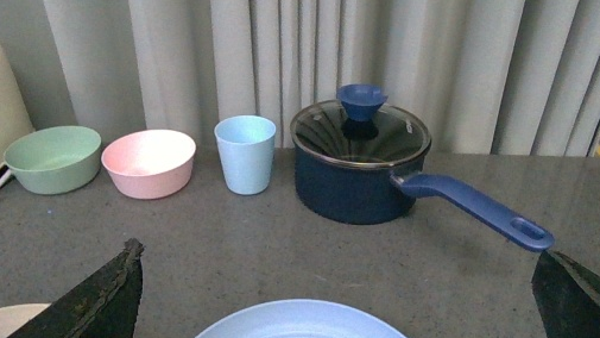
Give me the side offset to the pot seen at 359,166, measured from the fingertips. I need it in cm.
Right: 6.0 centimeters

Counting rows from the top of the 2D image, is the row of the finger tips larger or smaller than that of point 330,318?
Smaller

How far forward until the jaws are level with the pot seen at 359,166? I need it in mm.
Approximately 363 millimeters

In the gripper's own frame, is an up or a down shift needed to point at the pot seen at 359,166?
Down

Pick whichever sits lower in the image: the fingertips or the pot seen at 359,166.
The fingertips

